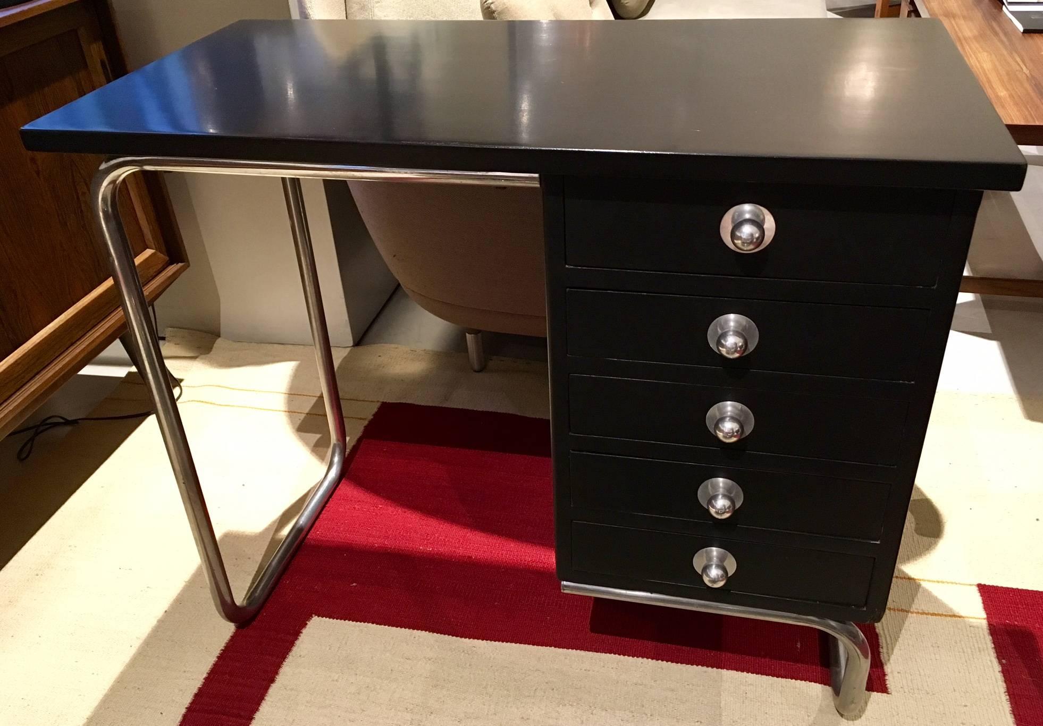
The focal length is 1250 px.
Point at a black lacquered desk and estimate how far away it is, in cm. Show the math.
Location: (658, 268)
Opposite edges: (125, 78), (935, 378)
Apparent size = √((935 − 125)² + (378 − 78)²) = 864 px
Real size ≈ 99.3 cm
Depth = focal length × real size ÷ apparent size = 1250 × 99.3 ÷ 864 = 143.7 cm
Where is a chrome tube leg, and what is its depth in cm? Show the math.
Location: (169, 404)
Opposite edges: (141, 166), (269, 594)
Apparent size = √((269 − 141)² + (594 − 166)²) = 447 px
Real size ≈ 61.8 cm
Depth = focal length × real size ÷ apparent size = 1250 × 61.8 ÷ 447 = 172.8 cm
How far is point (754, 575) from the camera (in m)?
1.582
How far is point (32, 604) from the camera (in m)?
1.943
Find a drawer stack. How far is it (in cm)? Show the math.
Location: (743, 382)
Opposite edges: (687, 594), (797, 188)
Apparent size = √((797 − 687)² + (594 − 188)²) = 421 px
Real size ≈ 48.2 cm
Depth = focal length × real size ÷ apparent size = 1250 × 48.2 ÷ 421 = 143.1 cm
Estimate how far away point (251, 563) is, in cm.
200.6
